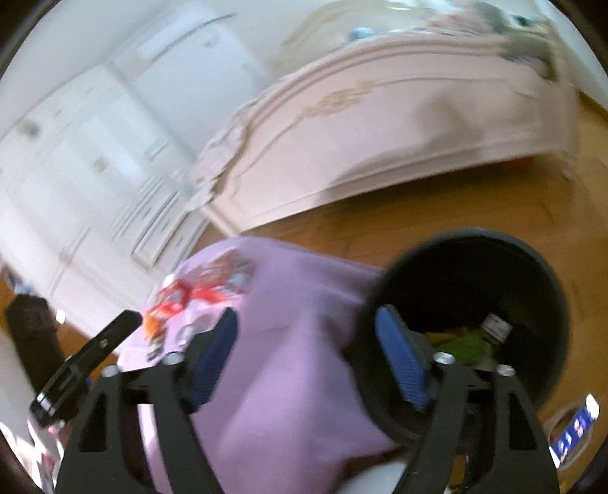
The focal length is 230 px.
**Question:** Can you tell how far pixel (x=307, y=420) is from the camera?
**Answer:** 0.136 m

**Question:** Which is at a greater distance from the camera, pixel (x=499, y=199) or pixel (x=341, y=413)?
**Answer:** pixel (x=499, y=199)

**Question:** Give me the depth of pixel (x=271, y=396).
**Answer:** 0.166 m

**Question:** If you measured from the camera, would pixel (x=251, y=373) or pixel (x=485, y=185) be closer?
**Answer:** pixel (x=251, y=373)

**Question:** Is pixel (x=122, y=271) less than 0.9 m out from the lens?
**Answer:** no

